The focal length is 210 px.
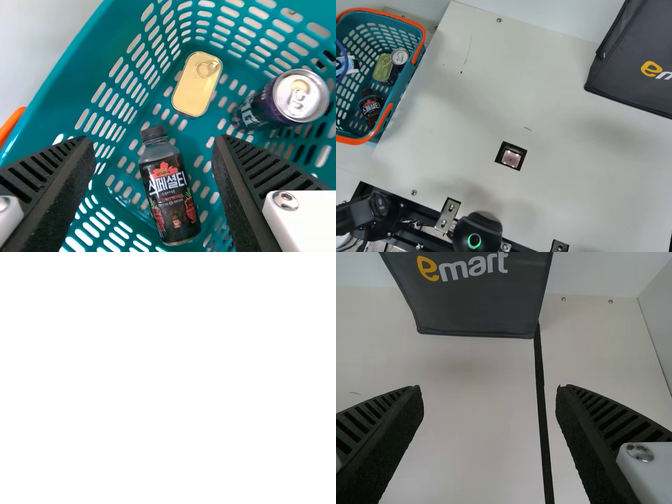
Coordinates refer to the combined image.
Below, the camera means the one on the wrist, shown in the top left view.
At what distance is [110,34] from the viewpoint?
187mm

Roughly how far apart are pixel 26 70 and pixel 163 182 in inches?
9.00

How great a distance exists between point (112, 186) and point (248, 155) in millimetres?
297

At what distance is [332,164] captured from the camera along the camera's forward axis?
0.19 m

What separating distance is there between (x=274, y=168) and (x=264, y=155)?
1.2cm

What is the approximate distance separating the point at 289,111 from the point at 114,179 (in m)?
0.28

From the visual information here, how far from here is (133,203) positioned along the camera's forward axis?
0.34m

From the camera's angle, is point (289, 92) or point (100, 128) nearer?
point (289, 92)

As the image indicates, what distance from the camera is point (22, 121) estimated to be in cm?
15.8

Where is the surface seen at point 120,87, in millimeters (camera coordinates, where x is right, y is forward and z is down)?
(-59, 256, -44)

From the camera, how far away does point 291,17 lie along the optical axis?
238 mm

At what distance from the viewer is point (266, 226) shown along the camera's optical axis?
6.4 centimetres

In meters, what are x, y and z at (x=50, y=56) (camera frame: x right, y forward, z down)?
(-0.154, 0.265, -0.087)

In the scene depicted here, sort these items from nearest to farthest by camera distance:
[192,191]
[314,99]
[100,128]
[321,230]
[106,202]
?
[321,230] → [314,99] → [100,128] → [192,191] → [106,202]

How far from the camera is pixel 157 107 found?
363 millimetres

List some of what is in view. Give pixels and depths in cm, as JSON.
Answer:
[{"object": "basket", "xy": [63, 86], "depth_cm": 17.1}, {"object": "bottle", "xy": [171, 196], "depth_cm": 27.5}]

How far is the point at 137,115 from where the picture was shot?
0.34 meters

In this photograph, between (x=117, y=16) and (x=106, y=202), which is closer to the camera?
(x=117, y=16)
